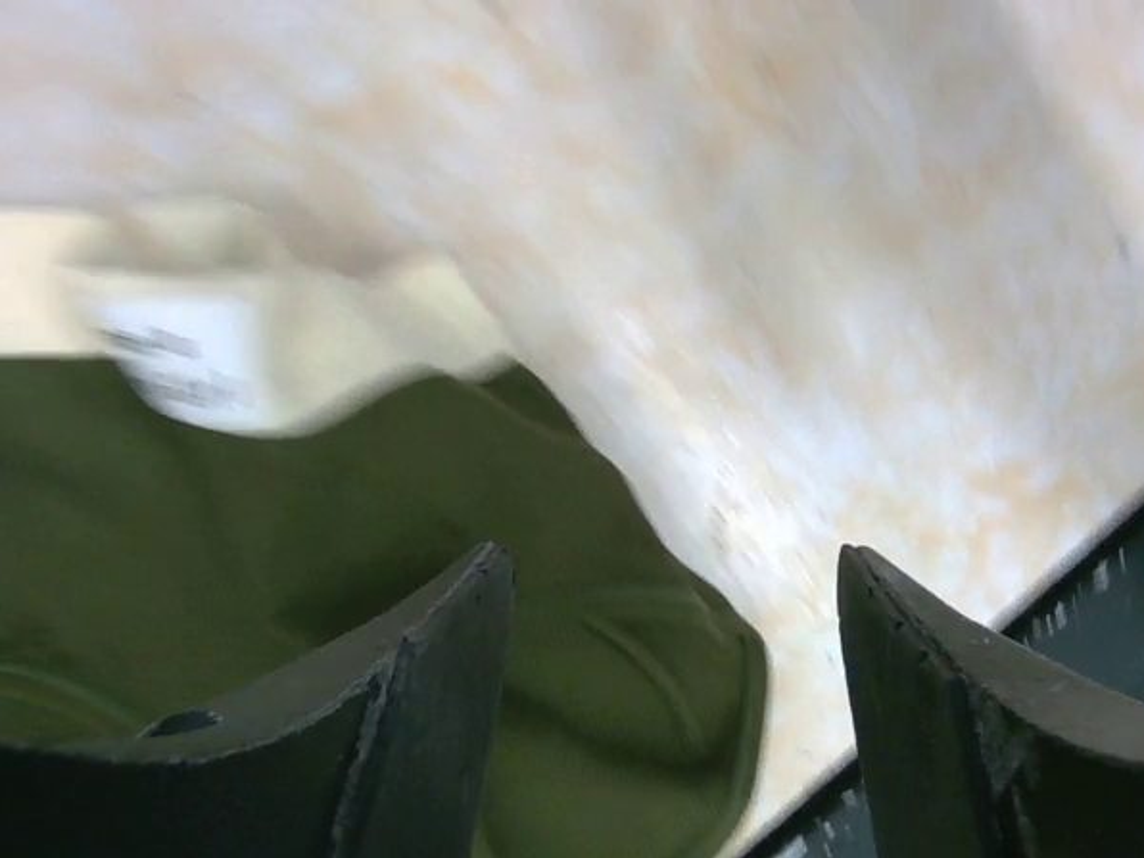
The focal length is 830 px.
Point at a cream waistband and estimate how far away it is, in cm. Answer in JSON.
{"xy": [254, 340], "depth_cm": 17.9}
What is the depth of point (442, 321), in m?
0.241
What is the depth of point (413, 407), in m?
0.212
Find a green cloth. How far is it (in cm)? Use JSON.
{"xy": [106, 555], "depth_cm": 21.2}
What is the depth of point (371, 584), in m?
0.221
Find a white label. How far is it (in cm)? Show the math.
Pixel: (187, 336)
Endpoints: (178, 294), (186, 420)
Apparent size = sqrt((186 - 178)**2 + (420 - 294)**2) = 126 px
True size ~ 2.8 cm
Depth = focal length * true size / apparent size = 830 * 2.8 / 126 = 18.4 cm
